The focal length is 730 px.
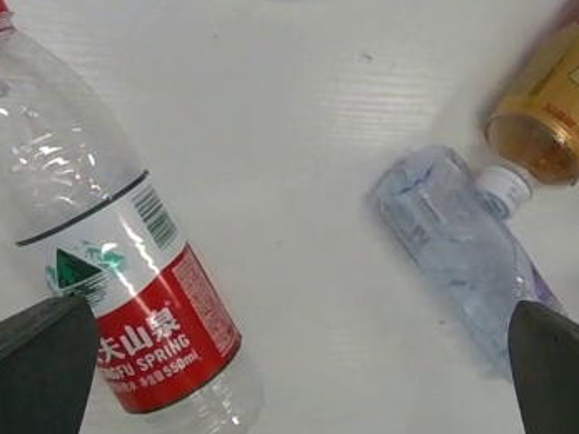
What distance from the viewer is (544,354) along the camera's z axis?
123mm

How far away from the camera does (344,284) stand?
41.8 centimetres

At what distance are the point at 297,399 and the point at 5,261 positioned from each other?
0.174 metres

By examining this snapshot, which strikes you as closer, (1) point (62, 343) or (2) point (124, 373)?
(1) point (62, 343)

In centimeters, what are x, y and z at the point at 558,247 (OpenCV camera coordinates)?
(18.6, 2.2, 49.2)

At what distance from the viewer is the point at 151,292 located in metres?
0.304

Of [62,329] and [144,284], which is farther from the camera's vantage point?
[144,284]

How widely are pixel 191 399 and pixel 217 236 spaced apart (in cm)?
9.6

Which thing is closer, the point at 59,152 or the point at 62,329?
the point at 62,329

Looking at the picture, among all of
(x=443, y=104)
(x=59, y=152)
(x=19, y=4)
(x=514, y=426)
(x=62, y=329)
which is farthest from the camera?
(x=514, y=426)

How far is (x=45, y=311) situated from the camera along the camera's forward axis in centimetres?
13.3

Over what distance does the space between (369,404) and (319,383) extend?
0.127ft

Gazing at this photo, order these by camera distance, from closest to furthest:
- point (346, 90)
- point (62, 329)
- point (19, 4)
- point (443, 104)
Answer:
point (62, 329)
point (19, 4)
point (346, 90)
point (443, 104)

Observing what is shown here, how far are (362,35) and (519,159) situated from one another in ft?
0.401

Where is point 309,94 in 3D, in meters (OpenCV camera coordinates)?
(0.011, -0.067, 0.402)

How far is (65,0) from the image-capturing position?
34.4 cm

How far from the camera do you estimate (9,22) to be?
0.996 feet

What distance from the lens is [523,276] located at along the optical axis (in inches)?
16.47

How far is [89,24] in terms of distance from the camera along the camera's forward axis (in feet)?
1.144

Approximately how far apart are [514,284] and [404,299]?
0.217 ft

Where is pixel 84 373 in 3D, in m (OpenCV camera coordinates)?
(-0.041, 0.032, 0.147)

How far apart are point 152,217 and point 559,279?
0.311 metres

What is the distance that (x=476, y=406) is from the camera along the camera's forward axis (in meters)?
0.467
